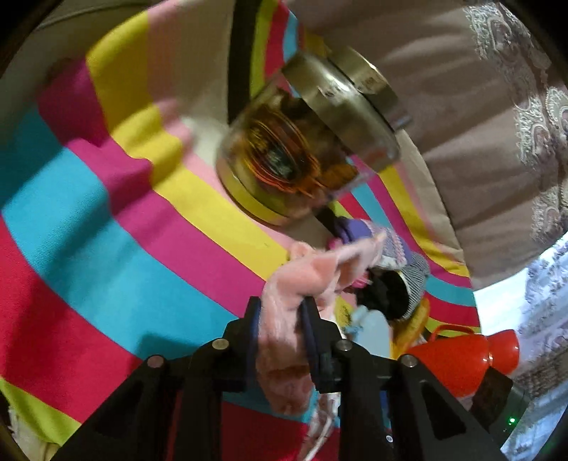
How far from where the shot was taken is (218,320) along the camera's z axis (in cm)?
14.6

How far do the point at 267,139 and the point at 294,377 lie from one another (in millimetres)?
163

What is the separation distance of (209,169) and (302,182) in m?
0.093

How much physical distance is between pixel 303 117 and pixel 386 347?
26.7 cm

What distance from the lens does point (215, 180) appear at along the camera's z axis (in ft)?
0.642

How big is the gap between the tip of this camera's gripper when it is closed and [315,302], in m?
0.024

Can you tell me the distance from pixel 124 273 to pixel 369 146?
188mm

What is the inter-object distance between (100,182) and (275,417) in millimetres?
210

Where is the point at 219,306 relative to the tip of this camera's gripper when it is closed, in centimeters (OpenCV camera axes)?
(-4.4, 1.1, 2.1)

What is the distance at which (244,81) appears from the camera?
0.188 m

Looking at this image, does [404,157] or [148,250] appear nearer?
[148,250]

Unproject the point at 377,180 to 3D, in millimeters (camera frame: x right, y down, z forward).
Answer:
(225, -147, 454)

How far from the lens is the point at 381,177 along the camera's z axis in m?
0.454

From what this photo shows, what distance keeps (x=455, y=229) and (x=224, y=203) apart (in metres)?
0.685

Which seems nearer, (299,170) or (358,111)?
(358,111)

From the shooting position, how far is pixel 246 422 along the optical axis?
0.120m

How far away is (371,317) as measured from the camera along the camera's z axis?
228 mm

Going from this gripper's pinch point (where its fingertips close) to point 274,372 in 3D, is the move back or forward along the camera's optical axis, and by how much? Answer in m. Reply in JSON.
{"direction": "back", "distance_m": 0.025}

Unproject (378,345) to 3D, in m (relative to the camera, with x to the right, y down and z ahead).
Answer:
(0.116, 0.121, 0.221)

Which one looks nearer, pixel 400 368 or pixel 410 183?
pixel 400 368

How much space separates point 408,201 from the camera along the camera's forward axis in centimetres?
48.1

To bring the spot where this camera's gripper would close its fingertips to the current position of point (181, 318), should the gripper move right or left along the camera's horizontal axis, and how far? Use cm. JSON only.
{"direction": "left", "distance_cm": 6.5}

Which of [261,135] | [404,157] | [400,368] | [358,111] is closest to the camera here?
[400,368]

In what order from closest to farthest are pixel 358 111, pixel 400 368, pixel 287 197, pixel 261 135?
pixel 400 368 → pixel 358 111 → pixel 261 135 → pixel 287 197

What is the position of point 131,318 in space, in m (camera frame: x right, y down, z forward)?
(-0.091, 0.045, 0.105)

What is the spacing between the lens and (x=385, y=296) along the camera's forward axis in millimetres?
248

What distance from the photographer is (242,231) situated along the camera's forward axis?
195mm
